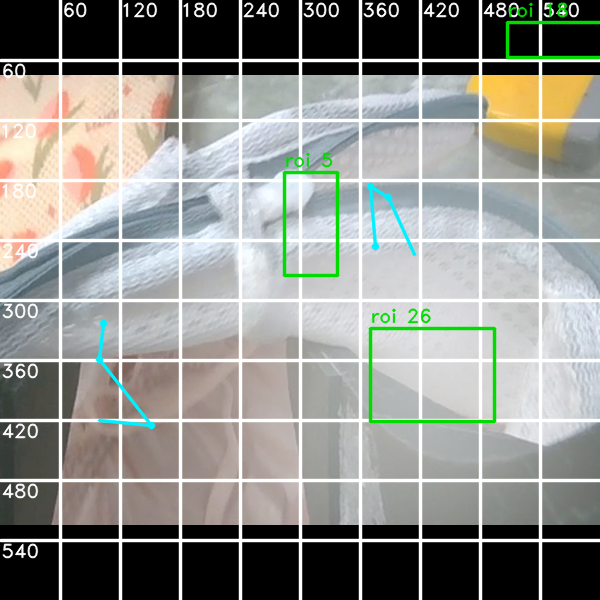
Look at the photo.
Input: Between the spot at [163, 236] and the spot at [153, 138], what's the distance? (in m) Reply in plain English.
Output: Around 0.189 m, point to point.
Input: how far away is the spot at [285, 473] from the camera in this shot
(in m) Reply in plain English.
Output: It's 0.204 m away.
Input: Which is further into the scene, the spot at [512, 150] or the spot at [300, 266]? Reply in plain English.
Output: I'd go with the spot at [512, 150].
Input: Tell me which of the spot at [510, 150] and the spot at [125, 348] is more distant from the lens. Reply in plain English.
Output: The spot at [510, 150] is the farther one.
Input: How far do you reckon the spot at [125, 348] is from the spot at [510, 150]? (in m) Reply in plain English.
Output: Straight line: 0.198 m.
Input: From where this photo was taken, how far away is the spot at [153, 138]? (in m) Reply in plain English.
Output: It's roughly 0.283 m from the lens.
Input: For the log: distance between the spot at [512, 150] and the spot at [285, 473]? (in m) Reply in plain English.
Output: It comes to 0.157 m.
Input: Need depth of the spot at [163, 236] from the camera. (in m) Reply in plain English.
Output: The depth is 0.112 m.
